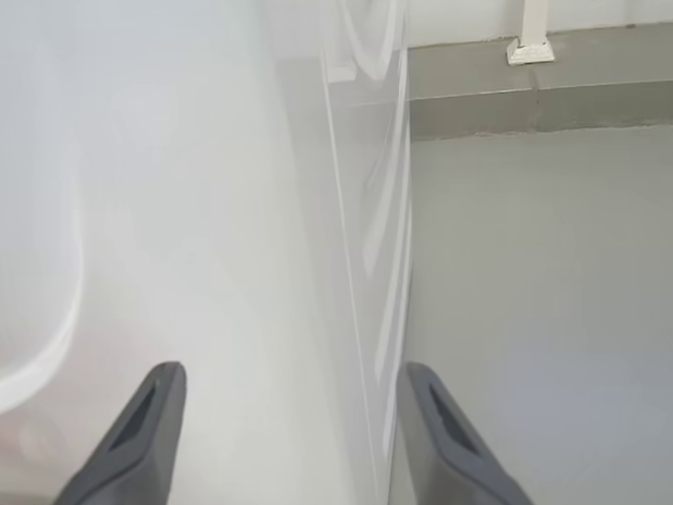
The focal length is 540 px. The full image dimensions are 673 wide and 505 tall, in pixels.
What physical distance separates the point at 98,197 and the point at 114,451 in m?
0.107

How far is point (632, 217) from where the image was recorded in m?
0.711

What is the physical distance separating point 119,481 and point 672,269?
0.687 meters

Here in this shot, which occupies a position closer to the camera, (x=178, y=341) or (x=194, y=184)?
(x=194, y=184)

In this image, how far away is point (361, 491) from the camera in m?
0.261

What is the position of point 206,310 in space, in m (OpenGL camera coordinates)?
(-0.046, -0.021, -0.184)

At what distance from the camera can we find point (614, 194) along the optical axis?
0.754 m

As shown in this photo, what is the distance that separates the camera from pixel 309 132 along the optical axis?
155 millimetres

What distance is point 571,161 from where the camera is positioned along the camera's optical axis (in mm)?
826

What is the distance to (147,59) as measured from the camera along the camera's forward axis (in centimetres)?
13.2

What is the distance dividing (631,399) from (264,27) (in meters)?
0.496

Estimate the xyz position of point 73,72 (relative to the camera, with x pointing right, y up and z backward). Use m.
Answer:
(-0.070, 0.048, -0.137)

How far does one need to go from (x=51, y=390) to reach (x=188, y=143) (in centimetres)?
16.1

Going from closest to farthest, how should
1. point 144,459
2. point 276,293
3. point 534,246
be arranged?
point 144,459 → point 276,293 → point 534,246

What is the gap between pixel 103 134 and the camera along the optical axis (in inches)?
5.78

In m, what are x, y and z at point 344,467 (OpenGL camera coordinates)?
(0.004, -0.098, -0.234)

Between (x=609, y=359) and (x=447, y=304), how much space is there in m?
0.167

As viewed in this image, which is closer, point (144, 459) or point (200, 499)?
point (144, 459)

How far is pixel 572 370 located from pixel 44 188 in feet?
1.629

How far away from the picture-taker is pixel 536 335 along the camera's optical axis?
56.6 centimetres

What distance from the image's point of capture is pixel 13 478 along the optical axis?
1.007 feet

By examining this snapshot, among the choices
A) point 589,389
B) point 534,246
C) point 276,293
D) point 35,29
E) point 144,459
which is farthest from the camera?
point 534,246
